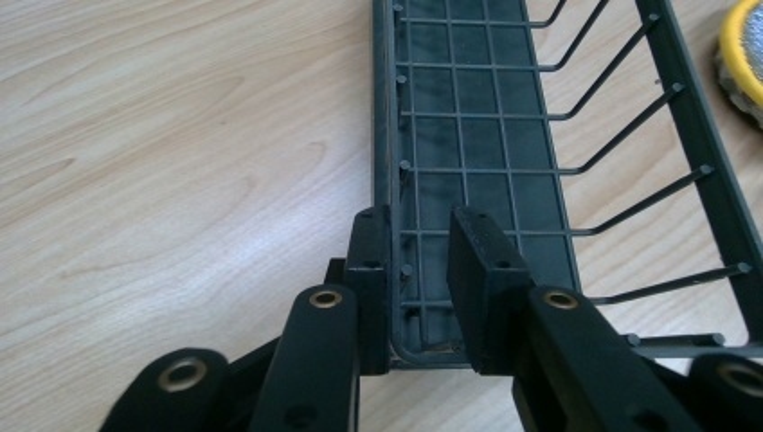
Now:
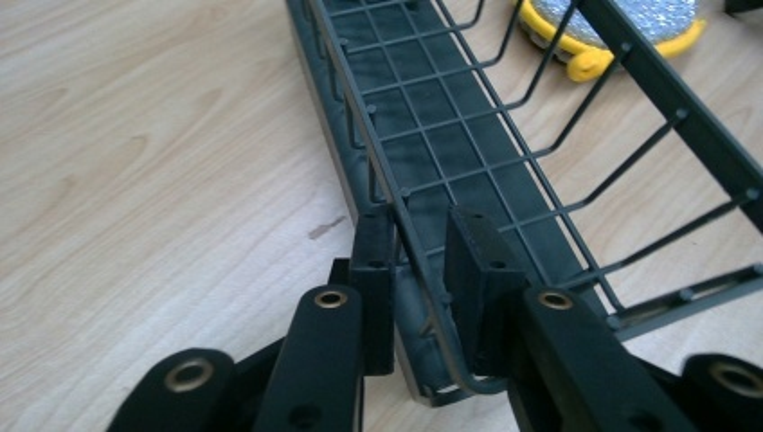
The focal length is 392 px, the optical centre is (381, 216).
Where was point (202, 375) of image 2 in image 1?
on the gripper
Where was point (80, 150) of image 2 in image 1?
[259, 148]
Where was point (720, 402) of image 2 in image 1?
on the gripper
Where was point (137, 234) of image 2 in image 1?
[319, 251]
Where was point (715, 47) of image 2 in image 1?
out of view
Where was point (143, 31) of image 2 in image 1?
[318, 23]
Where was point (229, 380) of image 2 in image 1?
on the gripper
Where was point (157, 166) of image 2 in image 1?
[337, 179]
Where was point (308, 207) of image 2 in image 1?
hidden
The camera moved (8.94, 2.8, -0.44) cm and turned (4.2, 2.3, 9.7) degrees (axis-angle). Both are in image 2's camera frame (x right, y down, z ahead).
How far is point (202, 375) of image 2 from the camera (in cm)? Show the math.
Same point in image 1: it moves with the camera, so can't triangulate
Depth by eye ≈ 5.8 cm
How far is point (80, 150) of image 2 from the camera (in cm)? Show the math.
Same point in image 1: (259, 148)
Lens distortion: small
Without the rotation = (259, 148) rotated by (-4.2, -2.3, -9.7) degrees = (235, 199)
Shift in x = 235 - 80 = 155 px
Pixels from centre = 235 - 381 = -146 px
Depth = (focal length · move right - pixels from centre · move ahead) / shift = (392 · 8.94 - (-146) · (-0.44)) / 155 = (3504.48 - 64.24) / 155 = 3440.24 / 155 = 22.2 cm
